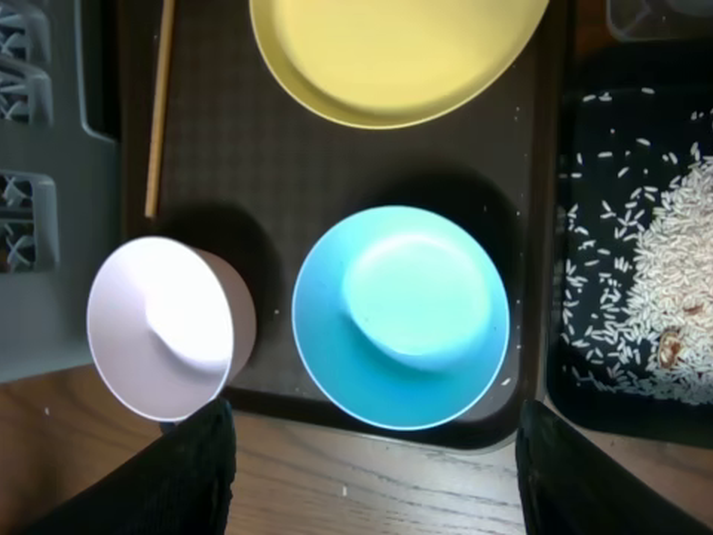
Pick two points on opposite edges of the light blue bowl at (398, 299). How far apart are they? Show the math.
Actual span ≈ 12.4 cm
Edges: (321, 238), (479, 397)
Span in the image = √((479 − 321)² + (397 − 238)²) = 224 px
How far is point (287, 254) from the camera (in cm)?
32.8
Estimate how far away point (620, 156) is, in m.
0.261
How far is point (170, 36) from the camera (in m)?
0.347
